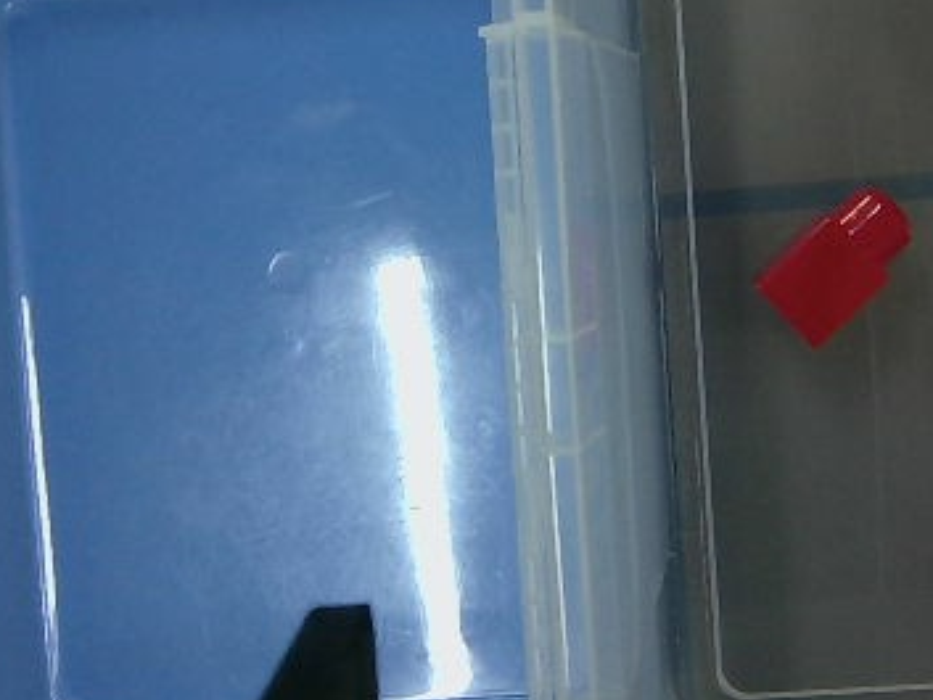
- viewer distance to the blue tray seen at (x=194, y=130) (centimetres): 47.3
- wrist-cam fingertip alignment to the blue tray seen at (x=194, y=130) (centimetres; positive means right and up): (-19.1, +4.3)
